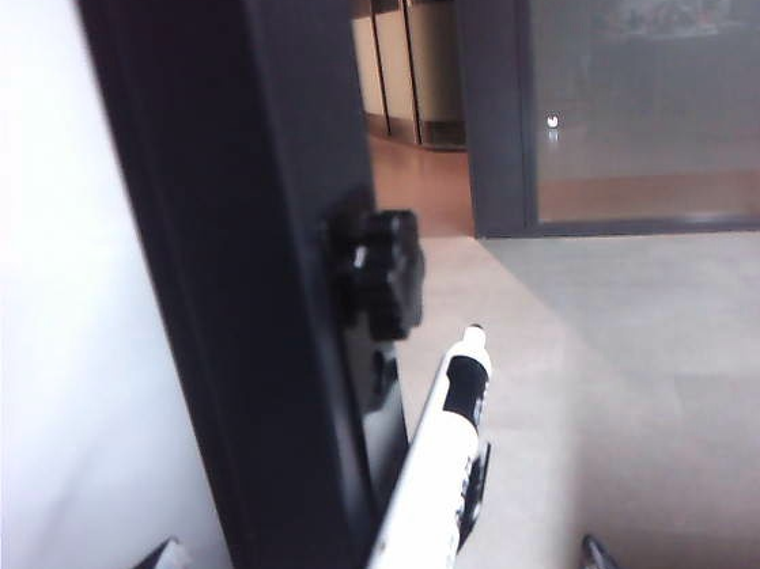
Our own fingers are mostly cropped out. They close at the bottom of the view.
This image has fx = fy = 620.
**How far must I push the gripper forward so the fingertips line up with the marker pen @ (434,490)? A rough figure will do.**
3 cm.

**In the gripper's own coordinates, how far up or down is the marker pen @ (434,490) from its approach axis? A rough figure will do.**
2 cm down.

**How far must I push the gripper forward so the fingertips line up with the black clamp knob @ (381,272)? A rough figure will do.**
4 cm.

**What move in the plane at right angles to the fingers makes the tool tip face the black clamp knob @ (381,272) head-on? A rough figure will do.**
0 cm left; 3 cm up.

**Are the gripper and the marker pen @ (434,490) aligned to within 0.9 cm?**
Nope.

